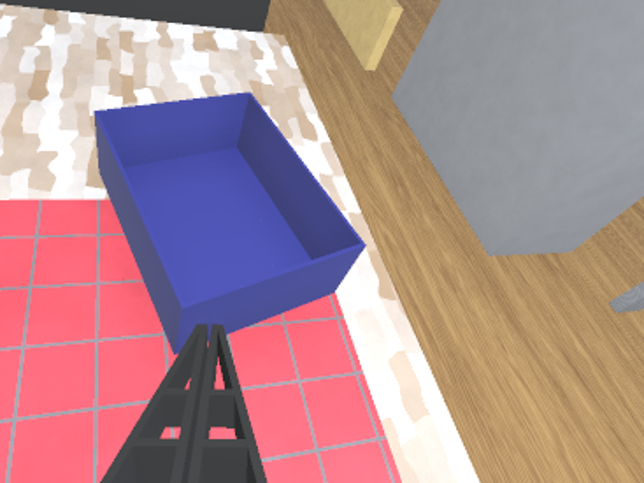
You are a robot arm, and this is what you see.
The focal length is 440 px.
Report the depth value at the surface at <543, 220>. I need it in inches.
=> 58.4 inches
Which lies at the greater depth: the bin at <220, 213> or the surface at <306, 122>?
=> the surface at <306, 122>
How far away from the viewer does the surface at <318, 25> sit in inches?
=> 91.0 inches
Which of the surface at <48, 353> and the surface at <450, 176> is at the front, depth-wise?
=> the surface at <48, 353>
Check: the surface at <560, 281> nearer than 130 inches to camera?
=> yes
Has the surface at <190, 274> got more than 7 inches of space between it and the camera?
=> yes
